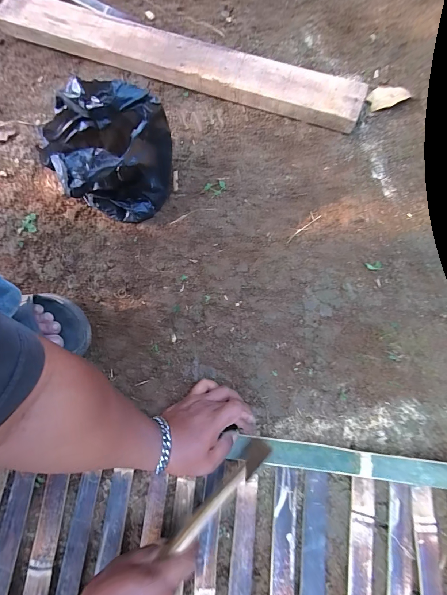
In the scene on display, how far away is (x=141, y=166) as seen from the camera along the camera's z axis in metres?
0.420

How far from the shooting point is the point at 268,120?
1.837 ft

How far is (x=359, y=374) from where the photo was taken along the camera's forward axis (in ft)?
1.491

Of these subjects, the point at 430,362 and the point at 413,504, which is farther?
the point at 430,362

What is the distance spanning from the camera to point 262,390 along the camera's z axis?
44.7 cm

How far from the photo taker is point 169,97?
57.2 centimetres

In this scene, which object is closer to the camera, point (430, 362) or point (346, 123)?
point (430, 362)

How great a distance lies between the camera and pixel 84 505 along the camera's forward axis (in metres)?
0.405

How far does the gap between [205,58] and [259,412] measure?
0.636 metres

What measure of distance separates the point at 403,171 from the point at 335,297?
0.931 feet

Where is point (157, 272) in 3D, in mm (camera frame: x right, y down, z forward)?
(-112, -43, 496)

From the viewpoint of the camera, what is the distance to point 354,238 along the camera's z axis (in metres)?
0.510

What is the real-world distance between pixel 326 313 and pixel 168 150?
1.171 ft

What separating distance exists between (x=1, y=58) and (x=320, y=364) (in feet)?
2.924

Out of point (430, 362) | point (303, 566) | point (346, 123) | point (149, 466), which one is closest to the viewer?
point (149, 466)

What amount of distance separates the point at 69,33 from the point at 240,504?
34.68 inches

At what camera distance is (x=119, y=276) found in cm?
49.5

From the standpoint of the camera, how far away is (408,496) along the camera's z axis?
407mm

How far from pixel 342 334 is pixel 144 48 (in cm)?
63.3

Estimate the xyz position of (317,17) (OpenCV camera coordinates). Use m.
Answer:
(0.200, -0.601, 0.622)

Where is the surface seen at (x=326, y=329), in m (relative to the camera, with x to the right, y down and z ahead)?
(0.166, 0.051, 0.468)

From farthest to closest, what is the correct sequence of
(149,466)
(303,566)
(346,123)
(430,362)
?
(346,123), (430,362), (303,566), (149,466)

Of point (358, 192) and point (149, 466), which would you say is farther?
point (358, 192)
